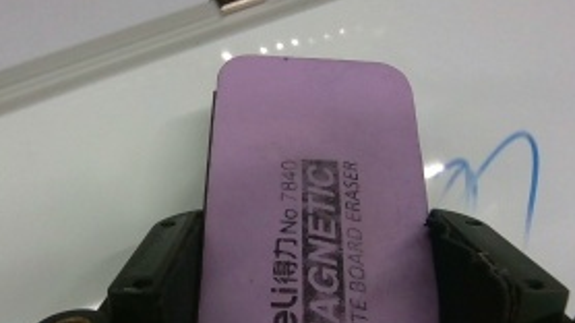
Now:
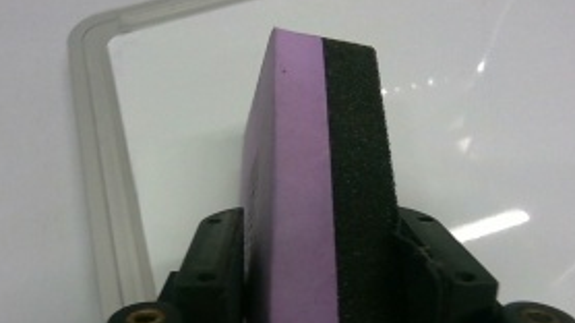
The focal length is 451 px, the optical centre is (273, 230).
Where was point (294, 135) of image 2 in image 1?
moved
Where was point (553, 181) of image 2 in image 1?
out of view
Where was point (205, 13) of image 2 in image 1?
out of view
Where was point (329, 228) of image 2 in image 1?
moved
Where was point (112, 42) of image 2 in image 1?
out of view
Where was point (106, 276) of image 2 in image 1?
out of view
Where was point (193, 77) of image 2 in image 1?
out of view
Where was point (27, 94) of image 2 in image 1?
out of view
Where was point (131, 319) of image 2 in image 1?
on the gripper
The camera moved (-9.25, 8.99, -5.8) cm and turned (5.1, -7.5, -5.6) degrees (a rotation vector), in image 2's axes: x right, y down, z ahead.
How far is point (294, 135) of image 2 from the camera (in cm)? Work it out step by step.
Match in image 1: it moved, so can't triangulate
Depth by eye ≈ 9.8 cm
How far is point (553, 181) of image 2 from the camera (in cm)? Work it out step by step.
Match in image 1: out of view, so can't triangulate
Depth by eye ≈ 15.5 cm
